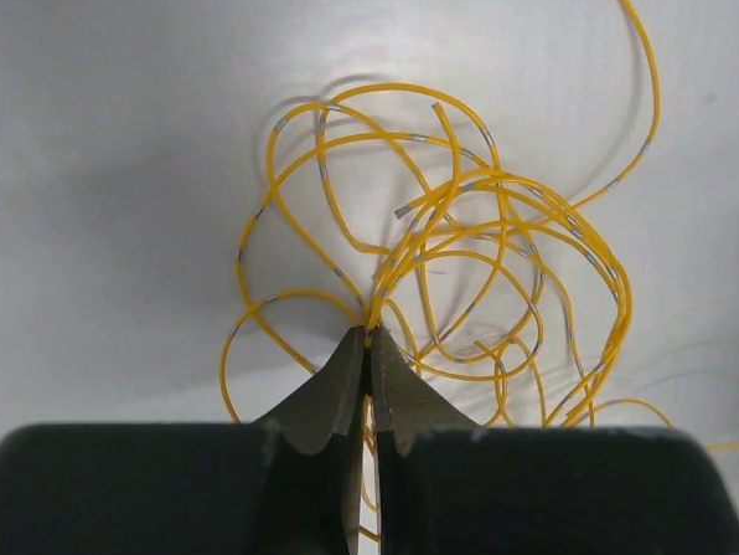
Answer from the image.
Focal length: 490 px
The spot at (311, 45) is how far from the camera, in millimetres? 110 millimetres.
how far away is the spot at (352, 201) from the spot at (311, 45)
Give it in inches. 1.5 inches.
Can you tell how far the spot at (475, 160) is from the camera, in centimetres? 13.2 centimetres.
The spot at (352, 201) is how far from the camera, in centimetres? 12.8 centimetres.
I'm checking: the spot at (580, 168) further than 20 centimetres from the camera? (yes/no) No.
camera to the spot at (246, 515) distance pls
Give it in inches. 1.2 inches.
